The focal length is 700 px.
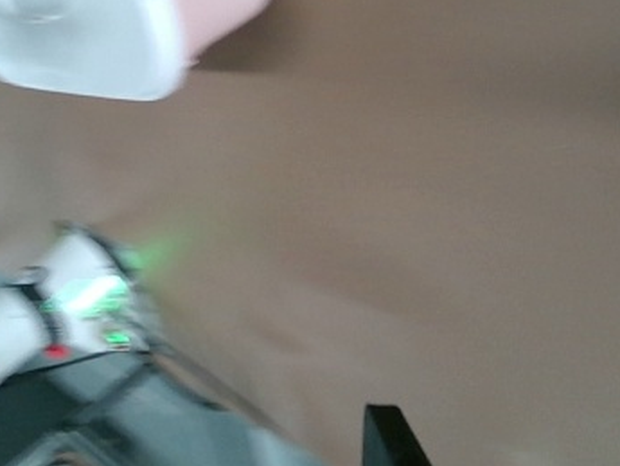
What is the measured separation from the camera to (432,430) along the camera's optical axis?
2.513ft

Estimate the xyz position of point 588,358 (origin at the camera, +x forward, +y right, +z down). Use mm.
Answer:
(582, 212, 95)

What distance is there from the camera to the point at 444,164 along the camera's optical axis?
1.850 feet

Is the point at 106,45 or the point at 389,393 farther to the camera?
the point at 389,393

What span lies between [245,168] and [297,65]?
159 millimetres

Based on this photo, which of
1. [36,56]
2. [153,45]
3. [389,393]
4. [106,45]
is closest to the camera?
[153,45]

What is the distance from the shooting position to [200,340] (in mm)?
1020

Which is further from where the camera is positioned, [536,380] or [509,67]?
[536,380]

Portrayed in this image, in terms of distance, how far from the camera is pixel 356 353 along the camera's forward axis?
0.78m

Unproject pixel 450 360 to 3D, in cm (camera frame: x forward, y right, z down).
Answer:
(68.9, 12.8, 11.8)

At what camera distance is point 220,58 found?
0.66 meters

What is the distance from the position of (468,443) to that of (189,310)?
0.42 meters

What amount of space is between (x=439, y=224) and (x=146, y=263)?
0.54 m

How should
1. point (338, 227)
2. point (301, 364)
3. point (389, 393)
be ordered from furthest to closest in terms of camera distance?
point (301, 364) > point (389, 393) > point (338, 227)

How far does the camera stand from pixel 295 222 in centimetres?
72.4

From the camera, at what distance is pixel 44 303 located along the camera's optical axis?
102.2cm

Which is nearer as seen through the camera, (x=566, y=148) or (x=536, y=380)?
(x=566, y=148)

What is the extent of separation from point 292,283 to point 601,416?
32.3 cm

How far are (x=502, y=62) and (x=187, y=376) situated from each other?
78.4 cm

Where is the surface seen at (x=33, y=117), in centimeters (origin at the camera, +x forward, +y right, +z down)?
(100.1, -41.9, -17.3)

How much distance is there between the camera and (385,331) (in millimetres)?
728

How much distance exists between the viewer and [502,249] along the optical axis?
22.64 inches

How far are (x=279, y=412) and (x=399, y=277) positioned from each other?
0.39 meters
